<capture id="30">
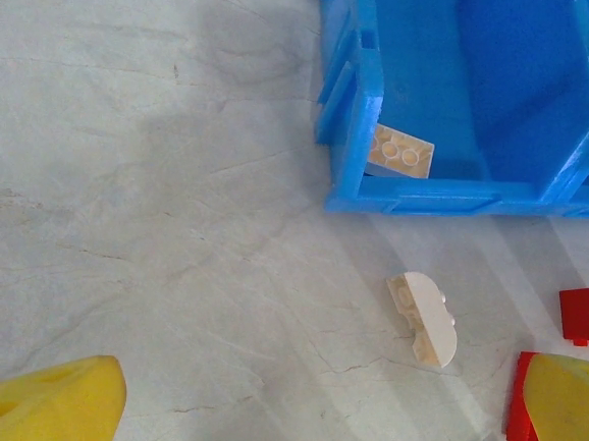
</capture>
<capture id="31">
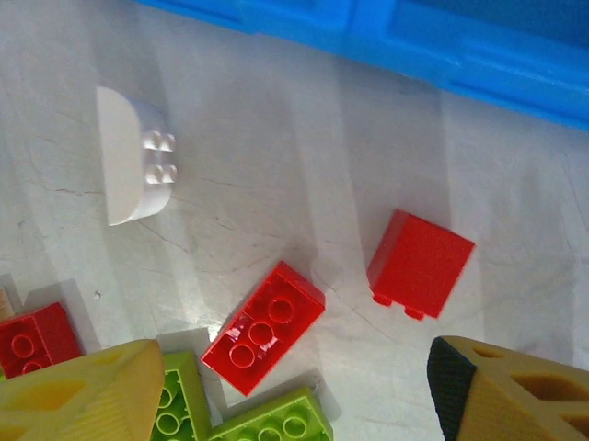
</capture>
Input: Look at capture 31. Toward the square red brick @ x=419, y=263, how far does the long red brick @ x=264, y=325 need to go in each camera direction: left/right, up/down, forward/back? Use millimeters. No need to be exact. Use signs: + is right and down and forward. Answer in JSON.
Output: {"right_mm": 69, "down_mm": -34, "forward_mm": -24}
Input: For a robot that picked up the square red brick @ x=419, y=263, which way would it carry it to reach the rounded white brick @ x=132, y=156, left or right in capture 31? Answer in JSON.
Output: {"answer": "left"}
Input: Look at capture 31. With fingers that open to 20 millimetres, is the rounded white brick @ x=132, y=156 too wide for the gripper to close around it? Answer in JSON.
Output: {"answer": true}
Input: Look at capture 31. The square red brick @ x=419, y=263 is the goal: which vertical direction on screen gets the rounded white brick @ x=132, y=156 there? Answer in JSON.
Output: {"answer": "down"}
